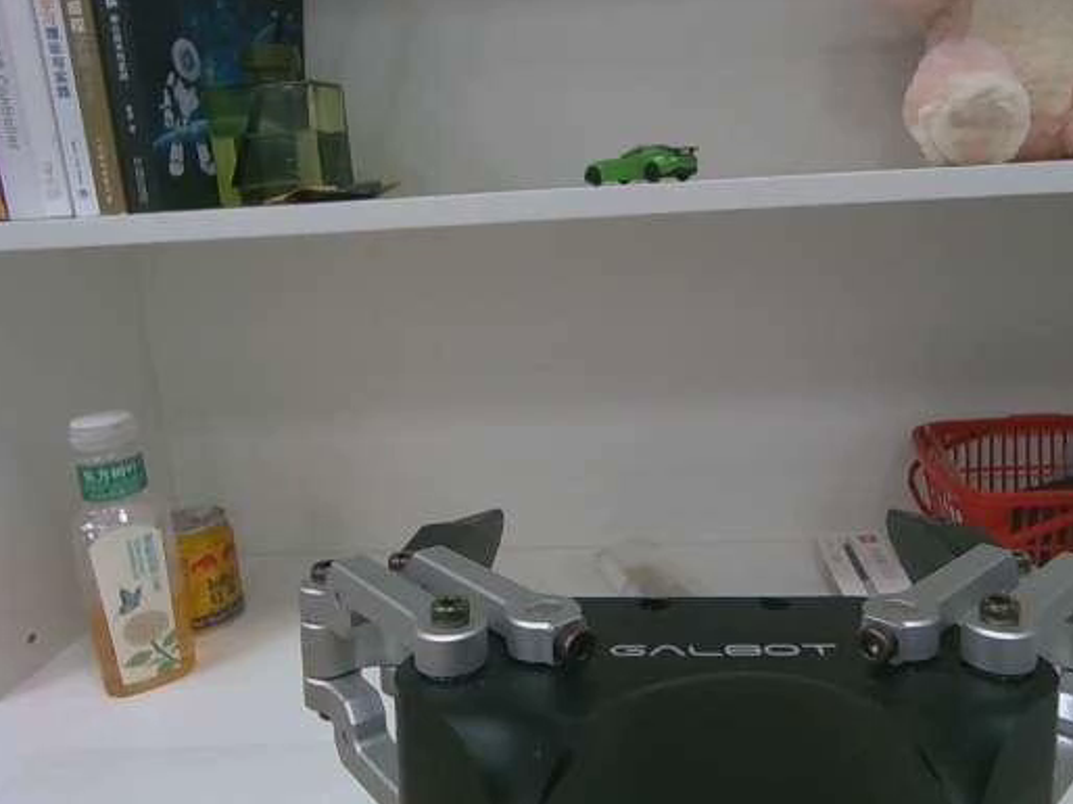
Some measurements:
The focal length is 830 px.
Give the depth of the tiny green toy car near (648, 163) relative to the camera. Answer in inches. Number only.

21.1

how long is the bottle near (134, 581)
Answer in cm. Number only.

20.7

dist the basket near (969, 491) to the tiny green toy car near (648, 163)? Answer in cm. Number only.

32.8

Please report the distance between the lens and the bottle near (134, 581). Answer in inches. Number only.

23.1

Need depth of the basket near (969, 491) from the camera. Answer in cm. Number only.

59.5

